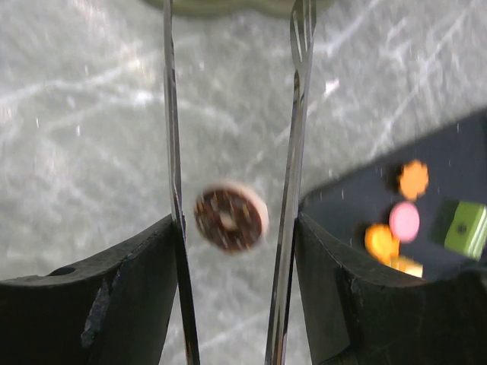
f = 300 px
left/right distance from the fingertips to the orange pastry @ column 413, row 179
=> right: 19.7cm
What's the approach-axis offset to the orange pastry @ column 413, row 179 from the fingertips?
=> 14.6cm
